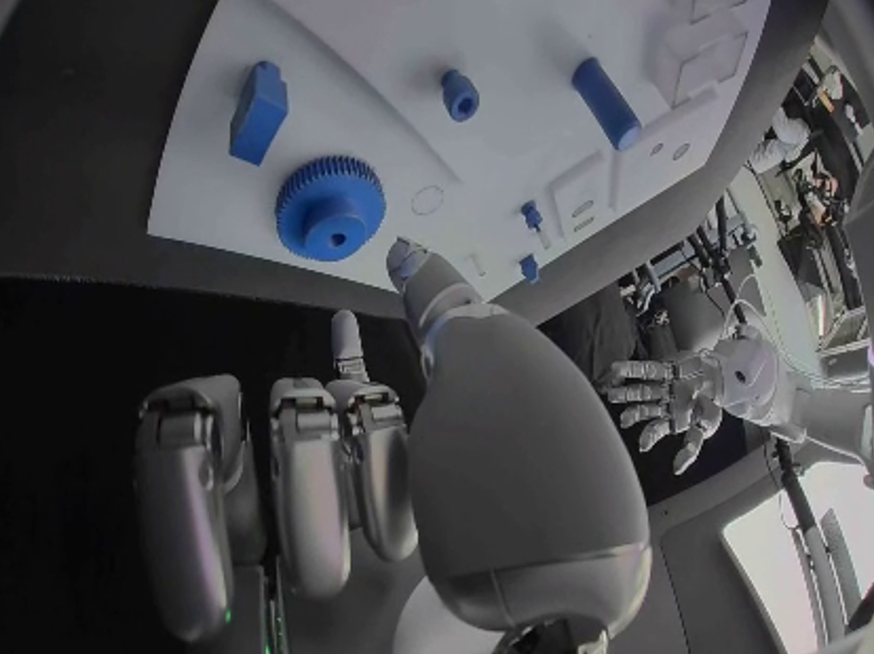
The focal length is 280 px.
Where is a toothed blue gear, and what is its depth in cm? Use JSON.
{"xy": [326, 207], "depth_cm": 12.5}
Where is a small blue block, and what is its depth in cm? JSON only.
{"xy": [258, 110], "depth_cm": 6.6}
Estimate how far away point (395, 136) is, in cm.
12.1
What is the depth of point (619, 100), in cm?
8.8
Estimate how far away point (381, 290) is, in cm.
24.9
